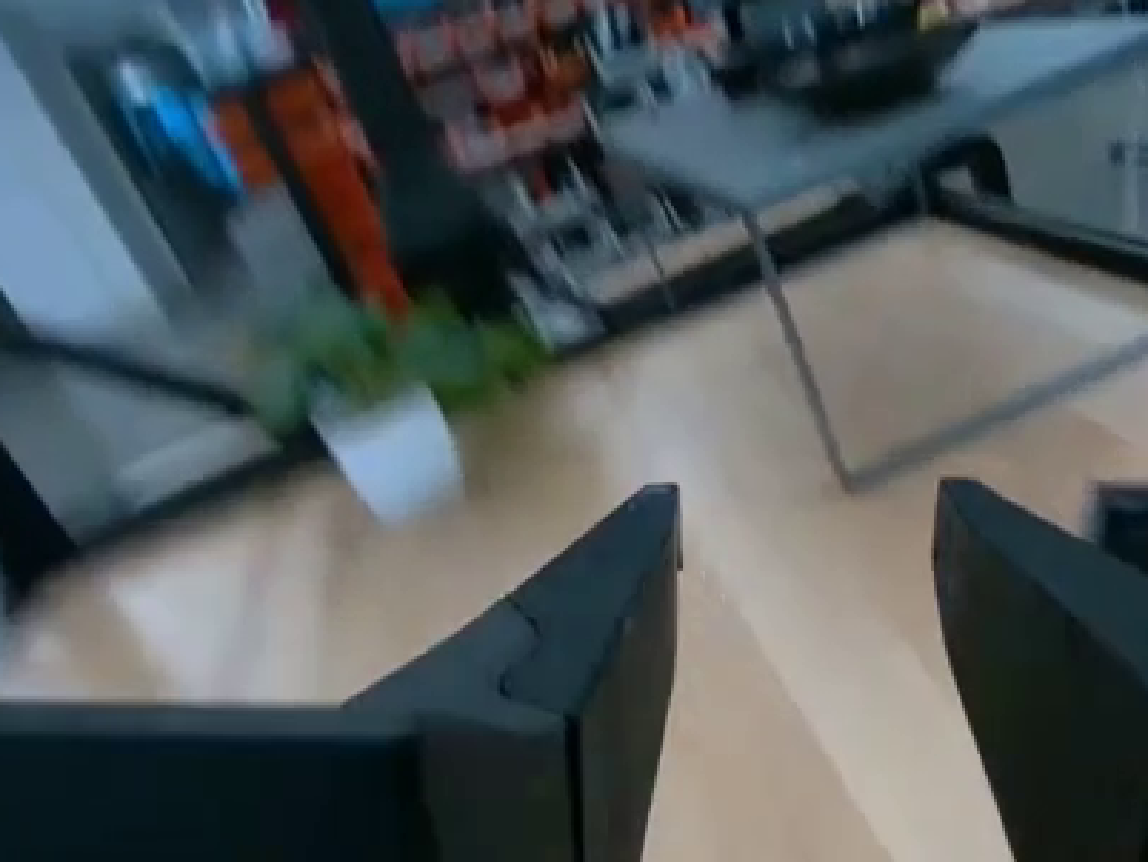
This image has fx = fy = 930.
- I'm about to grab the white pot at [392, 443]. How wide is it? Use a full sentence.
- Width-wise, the white pot at [392, 443] comes in at 6.6 cm.
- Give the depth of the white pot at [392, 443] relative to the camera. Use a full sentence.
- Looking through the camera, the white pot at [392, 443] is about 55.2 cm away.
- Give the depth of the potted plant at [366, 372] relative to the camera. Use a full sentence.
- From where the picture was taken, the potted plant at [366, 372] is about 54.9 cm away.
